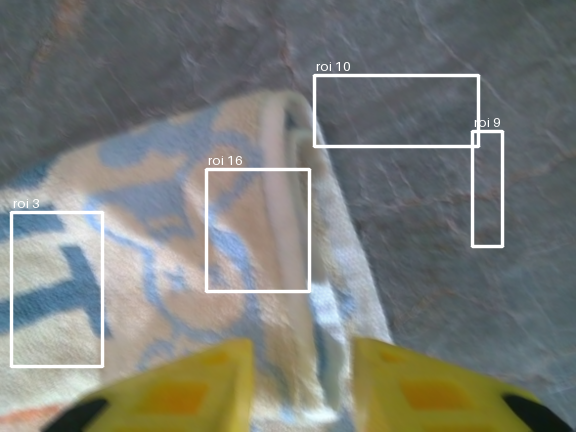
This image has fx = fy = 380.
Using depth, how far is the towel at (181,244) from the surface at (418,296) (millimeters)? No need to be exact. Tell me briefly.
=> The distance is about 71 mm.
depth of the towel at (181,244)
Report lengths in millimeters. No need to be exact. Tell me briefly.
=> 109 mm from the camera.
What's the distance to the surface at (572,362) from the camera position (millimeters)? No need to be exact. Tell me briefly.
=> The camera is 101 mm from the surface at (572,362).
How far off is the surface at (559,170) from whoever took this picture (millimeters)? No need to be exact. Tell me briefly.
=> Close to 95 mm.
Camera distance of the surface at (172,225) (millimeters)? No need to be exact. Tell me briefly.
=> I'd say 109 mm.
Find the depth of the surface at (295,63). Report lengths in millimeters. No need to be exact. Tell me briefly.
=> Roughly 112 mm from the viewpoint.
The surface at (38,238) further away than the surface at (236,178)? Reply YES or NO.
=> YES.
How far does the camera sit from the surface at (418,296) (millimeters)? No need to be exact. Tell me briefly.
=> The camera is 112 mm from the surface at (418,296).
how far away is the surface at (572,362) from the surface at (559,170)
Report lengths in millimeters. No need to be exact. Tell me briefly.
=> Best guess: 53 mm.
